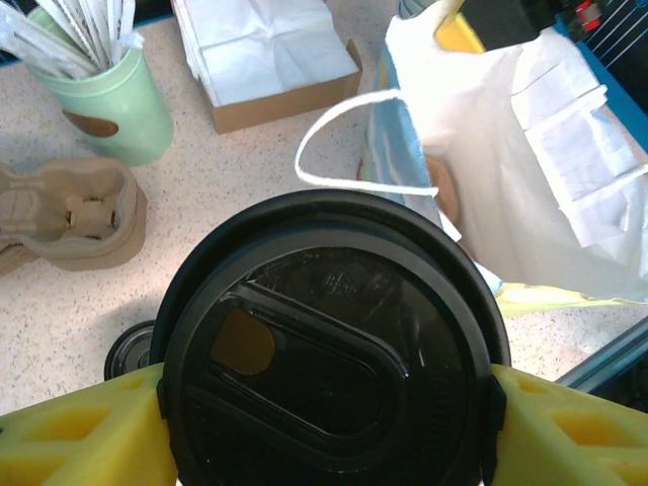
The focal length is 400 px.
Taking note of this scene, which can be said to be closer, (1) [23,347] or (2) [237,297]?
(2) [237,297]

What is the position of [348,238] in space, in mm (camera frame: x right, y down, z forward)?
(5, -1, 81)

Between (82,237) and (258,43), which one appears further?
(258,43)

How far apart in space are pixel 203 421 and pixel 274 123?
512mm

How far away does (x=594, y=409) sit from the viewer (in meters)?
0.069

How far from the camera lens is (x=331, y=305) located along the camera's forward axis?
84 mm

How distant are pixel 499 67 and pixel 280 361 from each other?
0.332 metres

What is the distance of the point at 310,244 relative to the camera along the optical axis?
8.0 cm

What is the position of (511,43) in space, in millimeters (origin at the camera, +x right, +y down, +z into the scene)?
(131, -139, 271)

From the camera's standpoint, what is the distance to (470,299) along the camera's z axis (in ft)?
0.304

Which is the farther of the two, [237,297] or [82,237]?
[82,237]

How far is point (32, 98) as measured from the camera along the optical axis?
0.521 m

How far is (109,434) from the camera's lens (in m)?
0.062

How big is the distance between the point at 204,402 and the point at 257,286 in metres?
0.026

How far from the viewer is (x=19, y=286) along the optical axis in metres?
0.444

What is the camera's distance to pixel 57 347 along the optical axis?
428 millimetres

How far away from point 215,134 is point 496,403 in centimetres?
52.1

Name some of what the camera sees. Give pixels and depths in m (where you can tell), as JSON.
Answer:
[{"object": "takeout coffee", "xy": [334, 345], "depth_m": 0.084}, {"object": "bag", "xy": [527, 163]}]
